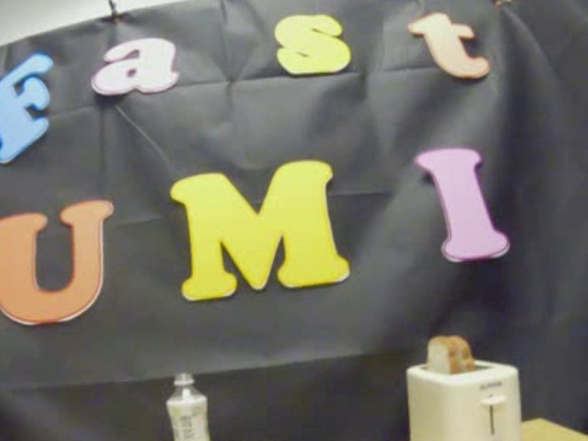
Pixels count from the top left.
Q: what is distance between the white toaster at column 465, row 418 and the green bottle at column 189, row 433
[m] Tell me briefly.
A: Around 0.42m, point to point.
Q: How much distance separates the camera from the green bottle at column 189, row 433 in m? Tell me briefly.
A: Approximately 0.63m.
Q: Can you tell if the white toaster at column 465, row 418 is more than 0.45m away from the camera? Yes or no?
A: yes
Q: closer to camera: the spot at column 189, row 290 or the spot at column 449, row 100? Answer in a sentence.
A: The spot at column 189, row 290 is closer to the camera.
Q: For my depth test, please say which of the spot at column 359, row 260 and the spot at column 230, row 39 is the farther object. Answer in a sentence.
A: The spot at column 230, row 39 is the more distant one.
